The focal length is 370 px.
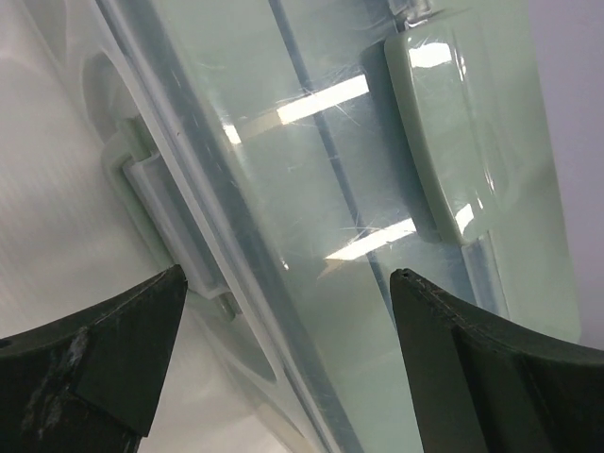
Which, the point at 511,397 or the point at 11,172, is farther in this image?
the point at 11,172

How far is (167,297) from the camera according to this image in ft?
0.425

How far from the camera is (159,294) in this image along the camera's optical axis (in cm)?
12.3

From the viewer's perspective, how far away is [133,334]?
4.09 inches

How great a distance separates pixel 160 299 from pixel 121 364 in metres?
0.029

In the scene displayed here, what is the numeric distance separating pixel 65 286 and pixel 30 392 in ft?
0.661

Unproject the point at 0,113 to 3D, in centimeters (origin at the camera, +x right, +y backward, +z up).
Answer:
(-18.2, -21.9, 7.0)

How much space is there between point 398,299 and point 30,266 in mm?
221

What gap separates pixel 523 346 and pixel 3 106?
0.286m

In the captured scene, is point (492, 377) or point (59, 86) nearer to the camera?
point (492, 377)

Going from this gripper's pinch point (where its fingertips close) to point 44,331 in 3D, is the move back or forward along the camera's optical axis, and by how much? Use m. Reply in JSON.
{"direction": "back", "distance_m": 0.064}

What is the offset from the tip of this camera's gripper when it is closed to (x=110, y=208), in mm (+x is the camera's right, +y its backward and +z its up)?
(-130, -109, 35)

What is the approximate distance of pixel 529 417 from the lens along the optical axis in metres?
0.061

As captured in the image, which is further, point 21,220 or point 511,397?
point 21,220

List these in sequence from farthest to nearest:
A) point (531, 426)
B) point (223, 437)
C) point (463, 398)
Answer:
point (223, 437)
point (463, 398)
point (531, 426)

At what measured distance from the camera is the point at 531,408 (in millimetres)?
59

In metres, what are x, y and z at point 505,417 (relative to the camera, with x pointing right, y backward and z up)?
(0.037, -0.067, -0.034)

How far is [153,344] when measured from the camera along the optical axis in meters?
0.117

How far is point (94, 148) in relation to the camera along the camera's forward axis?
0.833 feet

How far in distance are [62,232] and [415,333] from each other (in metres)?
0.229

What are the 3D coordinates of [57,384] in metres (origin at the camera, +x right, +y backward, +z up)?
(-0.049, -0.072, -0.030)

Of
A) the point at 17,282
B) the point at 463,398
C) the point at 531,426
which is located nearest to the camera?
the point at 531,426

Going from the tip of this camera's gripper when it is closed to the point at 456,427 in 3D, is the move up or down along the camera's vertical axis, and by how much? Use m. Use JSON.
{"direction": "down", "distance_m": 0.028}

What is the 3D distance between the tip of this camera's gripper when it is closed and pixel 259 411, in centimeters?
23.9

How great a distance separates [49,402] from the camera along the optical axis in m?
0.070

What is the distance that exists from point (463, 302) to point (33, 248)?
24.5 cm

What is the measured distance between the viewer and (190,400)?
290mm
